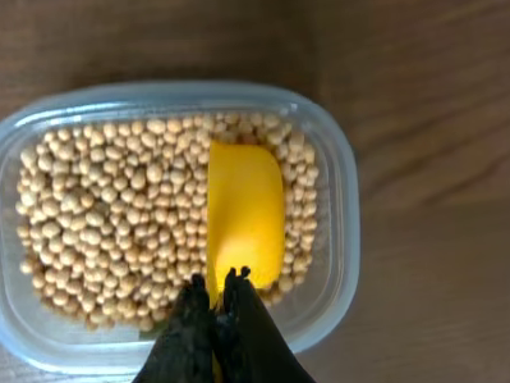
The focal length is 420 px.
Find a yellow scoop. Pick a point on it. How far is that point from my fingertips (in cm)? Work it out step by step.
Where the fingertips would meet: at (204, 321), depth ≈ 9.5 cm
Yellow scoop: at (244, 185), depth ≈ 17.0 cm
Ahead = object depth − fingertip depth = 17.0 − 9.5 = 7.5 cm
Right of the fingertips ≈ 1.6 cm
Down from the fingertips ≈ -2.8 cm
Total distance = √(ahead² + right² + down²) = √(7.5² + 1.6² + (-2.8)²) = 8.2 cm
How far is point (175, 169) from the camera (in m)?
0.188
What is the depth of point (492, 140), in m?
0.251
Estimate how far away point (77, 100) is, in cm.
16.9
